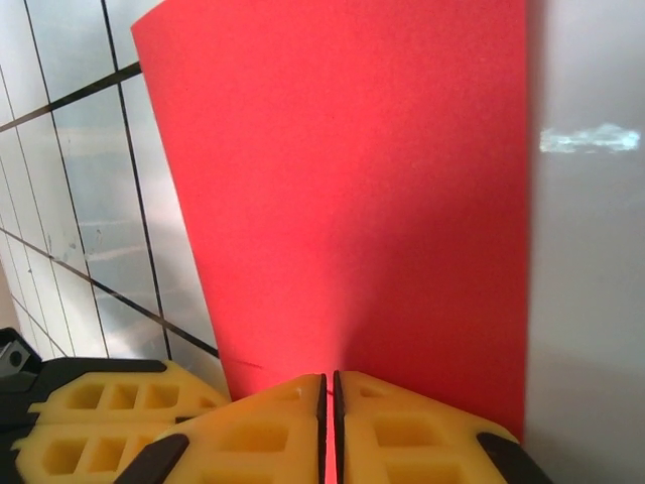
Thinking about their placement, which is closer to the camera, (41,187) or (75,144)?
(75,144)

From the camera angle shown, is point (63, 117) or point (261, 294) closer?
point (261, 294)

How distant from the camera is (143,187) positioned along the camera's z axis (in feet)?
0.51

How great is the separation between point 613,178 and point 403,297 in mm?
40

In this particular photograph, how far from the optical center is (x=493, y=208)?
6.2 cm

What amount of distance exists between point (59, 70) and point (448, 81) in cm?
20.3

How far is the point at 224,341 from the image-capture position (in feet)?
0.44

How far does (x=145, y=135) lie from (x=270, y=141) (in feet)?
0.23

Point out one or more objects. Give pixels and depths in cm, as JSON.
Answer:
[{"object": "paper", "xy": [353, 202], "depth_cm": 8.1}]

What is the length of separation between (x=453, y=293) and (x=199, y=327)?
0.11 meters

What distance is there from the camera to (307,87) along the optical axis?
0.270 ft

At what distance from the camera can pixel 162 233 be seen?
5.96 inches

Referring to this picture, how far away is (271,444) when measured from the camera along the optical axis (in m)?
0.07

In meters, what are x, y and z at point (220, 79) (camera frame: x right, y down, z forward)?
(-0.026, -0.043, 0.101)

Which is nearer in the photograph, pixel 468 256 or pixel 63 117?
pixel 468 256

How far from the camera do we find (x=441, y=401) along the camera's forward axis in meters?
0.08

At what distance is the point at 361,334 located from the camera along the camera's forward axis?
0.09 metres

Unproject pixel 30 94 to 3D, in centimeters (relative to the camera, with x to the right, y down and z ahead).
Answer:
(-17.6, -9.2, 23.8)
